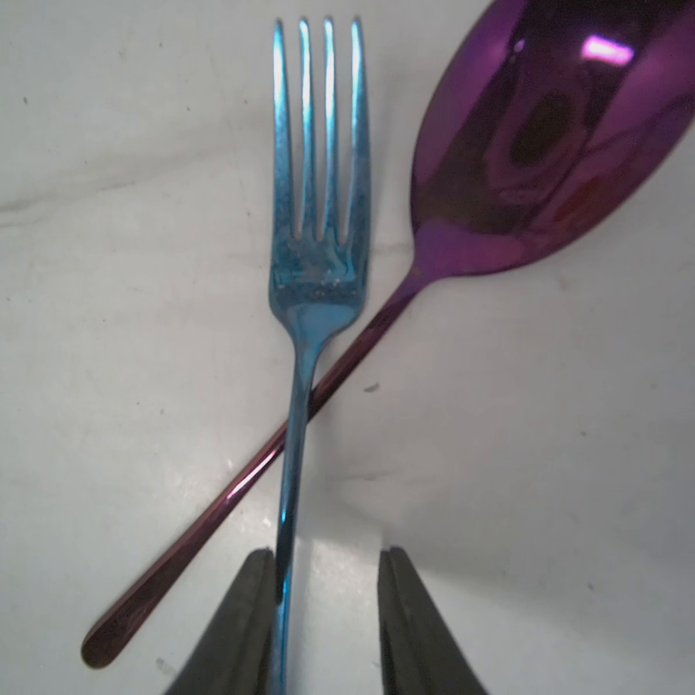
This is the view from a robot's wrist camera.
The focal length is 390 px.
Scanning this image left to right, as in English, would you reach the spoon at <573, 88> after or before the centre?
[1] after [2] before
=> 1
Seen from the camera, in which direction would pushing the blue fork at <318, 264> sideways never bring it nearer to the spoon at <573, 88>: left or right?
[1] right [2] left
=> 2
